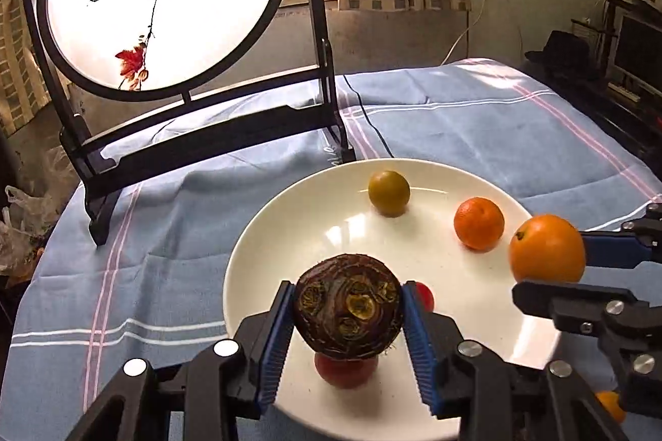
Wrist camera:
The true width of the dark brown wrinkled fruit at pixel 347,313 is 3.8 cm.
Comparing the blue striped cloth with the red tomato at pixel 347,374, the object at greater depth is the blue striped cloth.
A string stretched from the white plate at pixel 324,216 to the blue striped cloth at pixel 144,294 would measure 18.8 cm.
